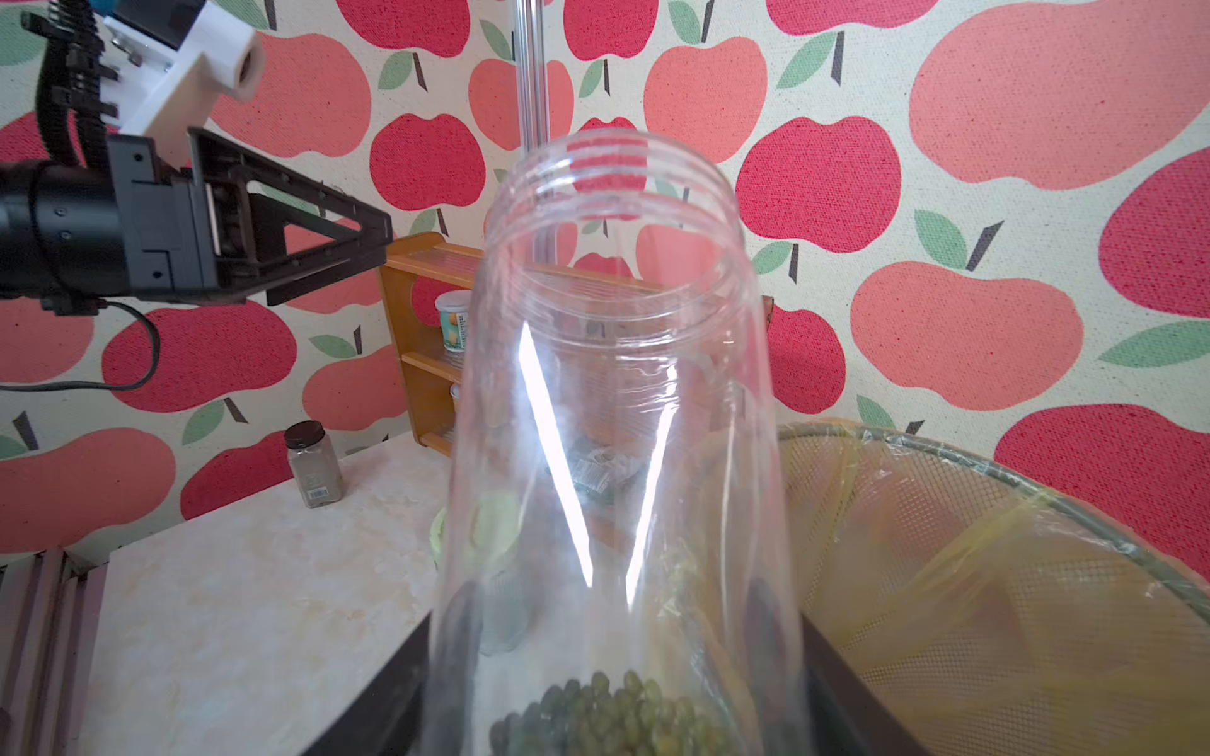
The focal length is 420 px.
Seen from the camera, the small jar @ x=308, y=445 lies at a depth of 0.551 metres.
